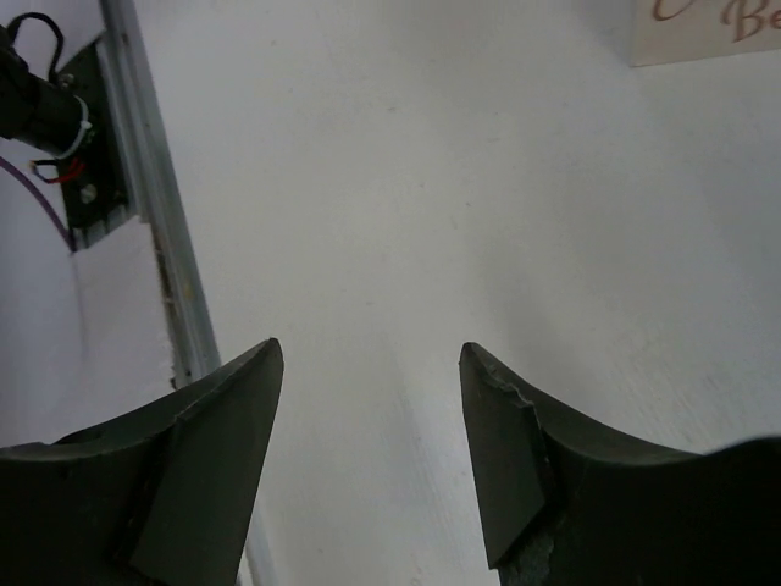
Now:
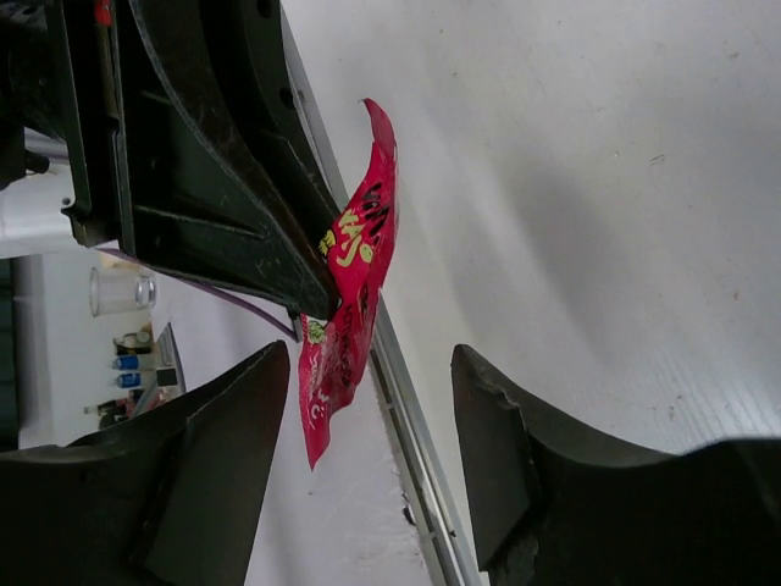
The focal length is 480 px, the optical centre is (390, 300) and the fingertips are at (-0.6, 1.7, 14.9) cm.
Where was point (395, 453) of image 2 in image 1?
[170, 332]
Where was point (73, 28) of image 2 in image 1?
out of view
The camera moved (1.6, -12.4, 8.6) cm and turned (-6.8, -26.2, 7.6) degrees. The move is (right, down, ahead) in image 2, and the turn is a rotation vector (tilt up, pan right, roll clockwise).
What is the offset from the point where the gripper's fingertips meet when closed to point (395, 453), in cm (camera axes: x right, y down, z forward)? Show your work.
Match in image 1: (170, 332)
Lens distortion: small
Without the rotation = (170, 332) rotated by (6.8, 26.2, -7.6) degrees = (405, 286)
Shift in y = 286 - 453 = -167 px
Pixels from centre = 286 - 300 = -14 px
Depth = (focal length * move down - pixels from centre * move ahead) / shift = (480 * (-12.4) - (-14) * 8.6) / (-167) = (-5952 - (-120.4)) / (-167) = -5831.6 / (-167) = 34.9 cm
Right of the camera = (x - centre x) * depth / focal length = (395 - 390) * 34.9 / 480 = 0.4 cm
Down from the camera = (y - centre y) * depth / focal length = (453 - 300) * 34.9 / 480 = 11.1 cm
Offset = (right, down, depth) - fingertips = (0.4, 11.1, 34.9) - (-0.6, 1.7, 14.9) = (1.0, 9.4, 20.0) cm
If I closed now, would that point be between the fingertips? no
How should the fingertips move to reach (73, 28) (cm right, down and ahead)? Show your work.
Match in image 1: out of view, so can't triangulate
Depth ~ 14.6 cm
Right of the camera ~ -9.8 cm
Down from the camera ~ -8.4 cm
Offset = (right, down, depth) - fingertips = (-9.8, -8.4, 14.6) - (-0.6, 1.7, 14.9) = (-9.2, -10.1, -0.3) cm
If I closed now, would that point be between the fingertips? no
